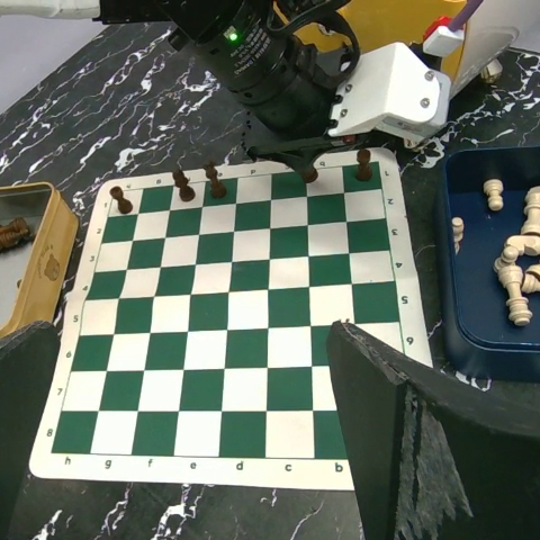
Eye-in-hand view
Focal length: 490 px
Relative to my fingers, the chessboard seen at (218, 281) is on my right.
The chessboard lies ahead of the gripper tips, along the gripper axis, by 8.4in.
